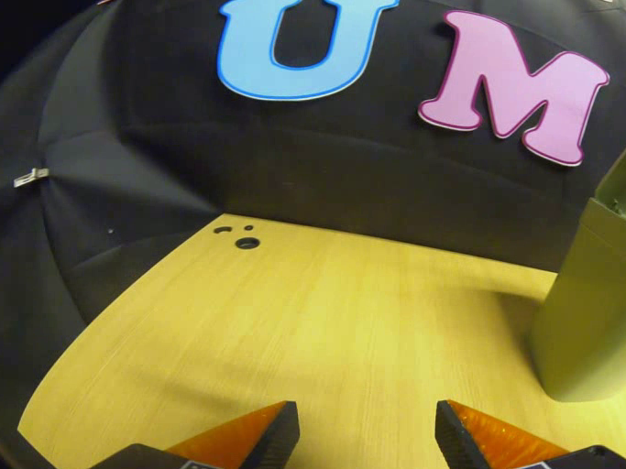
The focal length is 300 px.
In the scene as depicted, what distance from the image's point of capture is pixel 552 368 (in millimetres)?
270

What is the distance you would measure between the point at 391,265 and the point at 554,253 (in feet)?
1.330

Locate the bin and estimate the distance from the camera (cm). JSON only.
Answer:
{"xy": [612, 306], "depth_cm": 19.2}

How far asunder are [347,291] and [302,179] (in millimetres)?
282

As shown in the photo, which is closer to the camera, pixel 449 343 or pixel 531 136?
pixel 449 343

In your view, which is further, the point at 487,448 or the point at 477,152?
the point at 477,152

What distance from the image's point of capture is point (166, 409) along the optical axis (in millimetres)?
251

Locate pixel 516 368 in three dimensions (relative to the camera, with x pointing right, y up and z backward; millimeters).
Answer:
(300, -222, -316)

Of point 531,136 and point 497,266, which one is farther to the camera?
point 497,266

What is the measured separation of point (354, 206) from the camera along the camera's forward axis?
618mm

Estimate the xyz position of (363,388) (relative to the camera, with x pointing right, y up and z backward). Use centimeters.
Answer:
(5.4, -20.8, -30.2)

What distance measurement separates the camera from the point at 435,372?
323 millimetres

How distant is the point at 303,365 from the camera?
338 millimetres

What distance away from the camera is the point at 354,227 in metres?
0.645

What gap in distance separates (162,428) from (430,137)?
0.645 meters

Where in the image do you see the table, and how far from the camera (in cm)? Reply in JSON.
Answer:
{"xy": [296, 325], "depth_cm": 40.8}

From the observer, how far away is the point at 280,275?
53.3cm

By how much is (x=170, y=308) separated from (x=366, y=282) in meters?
0.348

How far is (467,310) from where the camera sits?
45.2cm
